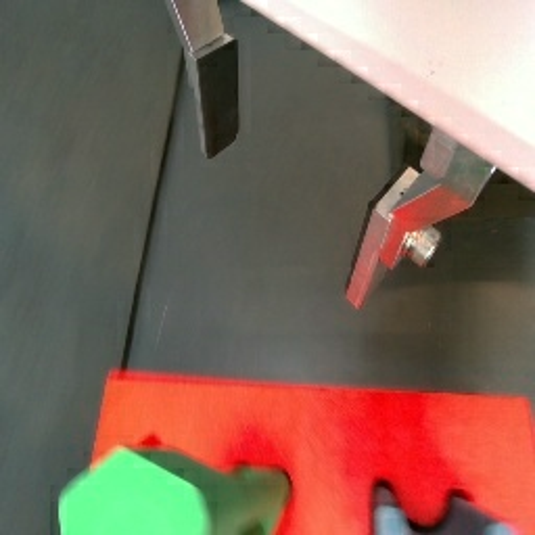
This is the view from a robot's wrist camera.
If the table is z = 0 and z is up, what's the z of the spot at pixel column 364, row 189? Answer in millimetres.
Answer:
about 0 millimeters
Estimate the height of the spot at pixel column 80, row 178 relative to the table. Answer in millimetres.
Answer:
about 53 millimeters
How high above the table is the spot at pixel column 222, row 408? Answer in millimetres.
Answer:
about 50 millimeters
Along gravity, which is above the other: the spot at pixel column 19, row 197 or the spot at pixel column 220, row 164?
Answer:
the spot at pixel column 19, row 197
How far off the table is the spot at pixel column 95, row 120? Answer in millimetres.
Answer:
about 53 millimeters
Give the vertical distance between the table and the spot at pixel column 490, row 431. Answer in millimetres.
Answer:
about 49 millimeters
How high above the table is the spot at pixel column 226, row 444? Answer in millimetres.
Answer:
about 50 millimeters
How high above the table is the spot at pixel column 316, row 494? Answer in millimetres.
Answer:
about 50 millimeters
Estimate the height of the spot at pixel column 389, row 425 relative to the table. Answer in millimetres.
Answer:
about 50 millimeters
